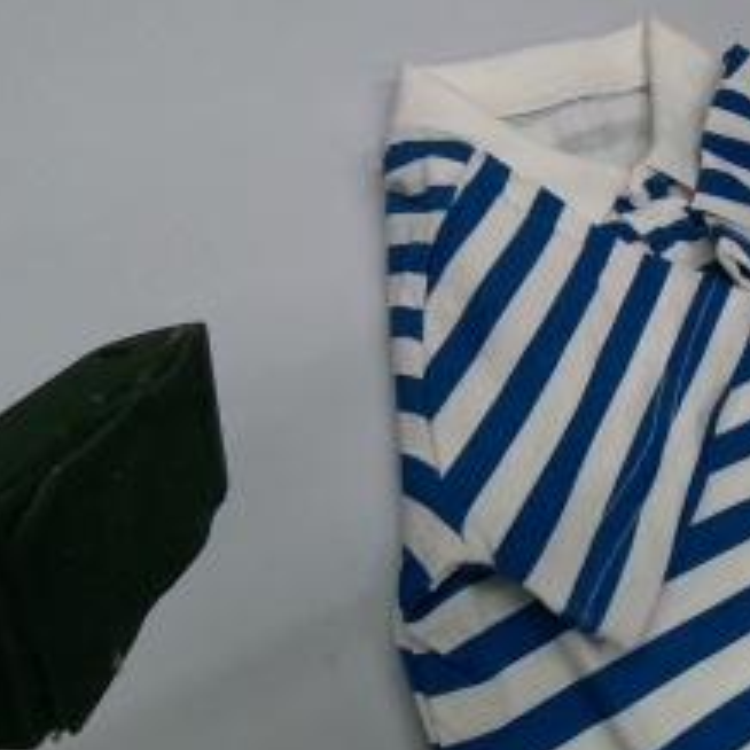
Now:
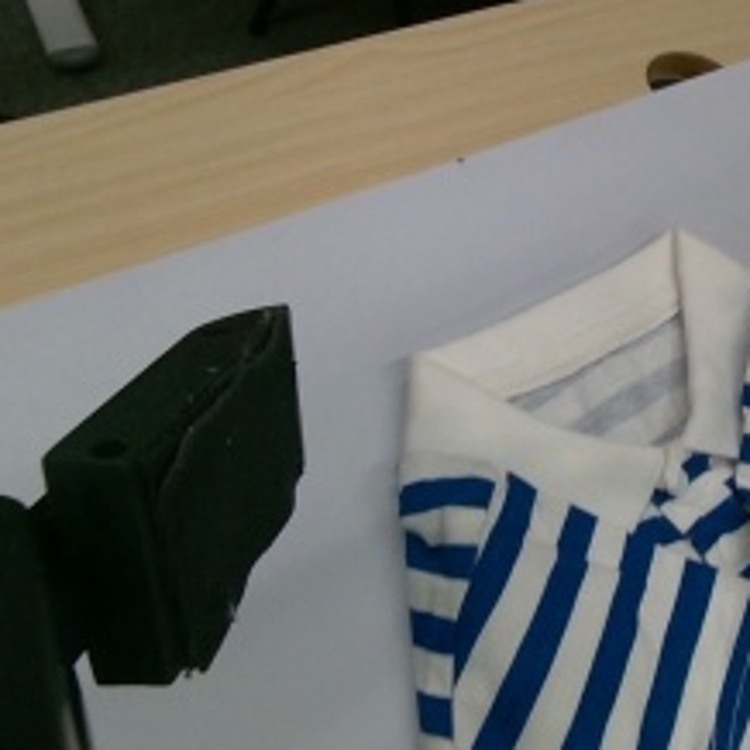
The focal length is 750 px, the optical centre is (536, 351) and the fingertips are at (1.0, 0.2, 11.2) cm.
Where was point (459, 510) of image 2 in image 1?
[440, 160]
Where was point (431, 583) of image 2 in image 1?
[410, 219]
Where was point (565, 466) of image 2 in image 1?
[538, 164]
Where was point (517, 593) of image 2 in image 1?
[490, 231]
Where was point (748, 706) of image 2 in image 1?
[696, 361]
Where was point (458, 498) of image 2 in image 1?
[440, 152]
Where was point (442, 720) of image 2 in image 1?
[413, 327]
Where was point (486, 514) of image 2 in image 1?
[465, 167]
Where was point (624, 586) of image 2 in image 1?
[587, 255]
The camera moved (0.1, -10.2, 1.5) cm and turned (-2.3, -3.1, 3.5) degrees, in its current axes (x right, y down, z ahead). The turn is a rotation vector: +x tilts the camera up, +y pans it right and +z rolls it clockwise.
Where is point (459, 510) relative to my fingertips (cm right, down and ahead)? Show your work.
In image 1: (440, 160)
Lens distortion: small
Corrected for the turn = (440, 160) rotated by (2.3, 3.1, -3.5) degrees = (468, 134)
Disparity in y = 134 − 510 = -376 px
Pixels from centre = 134 − 351 = -217 px
Depth = (focal length × move down − pixels from centre × move ahead) / disparity = (750 × (-10.2) − (-217) × 1.5) / (-376) = (-7650 − (-325.5)) / (-376) = -7324.5 / (-376) = 19.5 cm
Right of the camera = (x − centre x) × depth / focal length = (459 − 536) × 19.5 / 750 = -2.0 cm
Down from the camera = (y − centre y) × depth / focal length = (510 − 351) × 19.5 / 750 = 4.1 cm
From the fingertips = (right, down, depth) − fingertips = (-2.0, 4.1, 19.5) − (1.0, 0.2, 11.2) = (-3.0, 3.9, 8.3) cm
Between the fingers? no
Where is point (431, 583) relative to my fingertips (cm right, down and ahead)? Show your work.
In image 1: (410, 219)
Lens distortion: small
Corrected for the turn = (410, 219) rotated by (2.3, 3.1, -3.5) degrees = (442, 196)
Disparity in y = 196 − 583 = -387 px
Pixels from centre = 196 − 351 = -155 px
Depth = (focal length × move down − pixels from centre × move ahead) / disparity = (750 × (-10.2) − (-155) × 1.5) / (-387) = (-7650 − (-232.5)) / (-387) = -7417.5 / (-387) = 19.2 cm
Right of the camera = (x − centre x) × depth / focal length = (431 − 536) × 19.2 / 750 = -2.7 cm
Down from the camera = (y − centre y) × depth / focal length = (583 − 351) × 19.2 / 750 = 5.9 cm
From the fingertips = (right, down, depth) − fingertips = (-2.7, 5.9, 19.2) − (1.0, 0.2, 11.2) = (-3.7, 5.7, 8.0) cm
Between the fingers? no
